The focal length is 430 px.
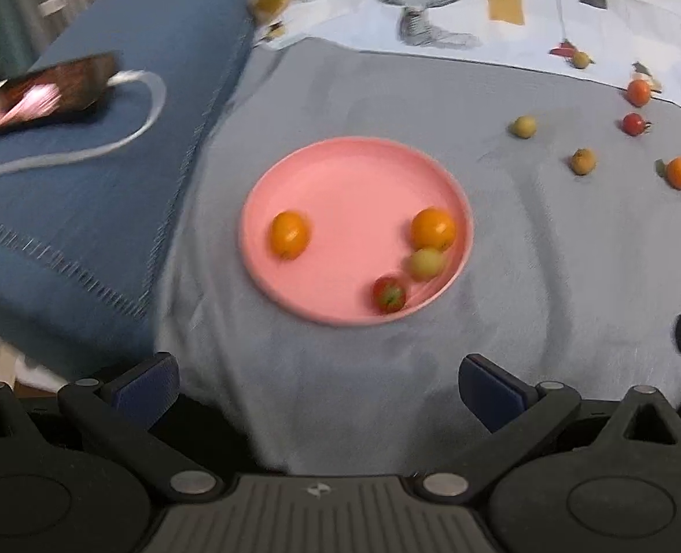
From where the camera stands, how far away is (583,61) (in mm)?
511

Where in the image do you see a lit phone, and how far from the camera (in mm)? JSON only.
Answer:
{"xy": [39, 94], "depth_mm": 263}

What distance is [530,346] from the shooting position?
327 mm

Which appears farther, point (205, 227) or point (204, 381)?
point (205, 227)

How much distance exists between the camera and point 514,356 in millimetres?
323

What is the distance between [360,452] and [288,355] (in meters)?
0.10

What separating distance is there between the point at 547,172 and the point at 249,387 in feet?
1.21

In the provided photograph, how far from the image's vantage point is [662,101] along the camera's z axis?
1.582 feet

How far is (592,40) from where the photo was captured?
1.779 ft

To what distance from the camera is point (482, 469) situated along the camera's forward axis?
0.07 metres

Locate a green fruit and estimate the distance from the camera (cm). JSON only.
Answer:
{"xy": [425, 262], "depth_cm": 34.5}

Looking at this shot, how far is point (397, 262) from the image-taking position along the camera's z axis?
36.6 cm

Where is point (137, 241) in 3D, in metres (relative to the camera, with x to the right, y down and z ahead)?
(-0.161, -0.026, 0.313)

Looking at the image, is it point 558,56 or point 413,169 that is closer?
point 413,169

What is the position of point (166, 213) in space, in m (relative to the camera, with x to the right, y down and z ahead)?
(-0.156, -0.056, 0.362)

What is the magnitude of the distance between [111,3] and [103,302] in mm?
370

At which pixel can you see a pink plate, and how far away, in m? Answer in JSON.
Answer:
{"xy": [350, 168], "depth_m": 0.416}

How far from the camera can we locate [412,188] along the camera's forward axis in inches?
15.82

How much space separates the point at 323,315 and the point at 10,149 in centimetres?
28.1

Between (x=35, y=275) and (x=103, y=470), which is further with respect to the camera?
(x=35, y=275)

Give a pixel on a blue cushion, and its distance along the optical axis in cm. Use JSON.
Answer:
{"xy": [101, 137], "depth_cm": 27.4}
